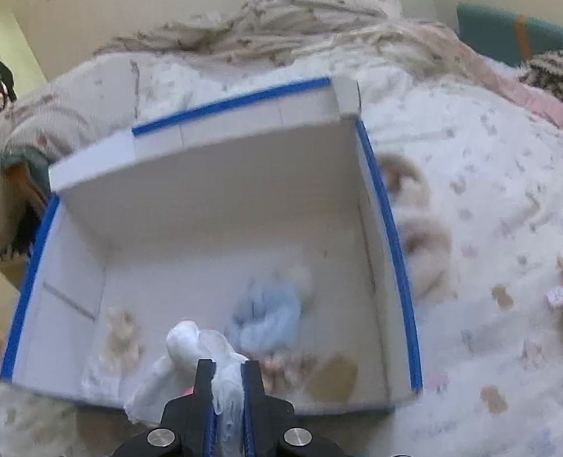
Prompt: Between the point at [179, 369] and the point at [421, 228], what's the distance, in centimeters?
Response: Approximately 27.5 cm.

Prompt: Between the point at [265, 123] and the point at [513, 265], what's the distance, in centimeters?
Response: Approximately 39.7 cm.

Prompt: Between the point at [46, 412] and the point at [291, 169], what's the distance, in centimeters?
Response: Approximately 38.7 cm.

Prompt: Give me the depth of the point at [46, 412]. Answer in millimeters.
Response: It's about 287 mm away.

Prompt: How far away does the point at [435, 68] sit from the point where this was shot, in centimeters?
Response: The depth is 93.7 cm.

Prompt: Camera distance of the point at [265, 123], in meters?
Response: Somewhere near 0.522 m.

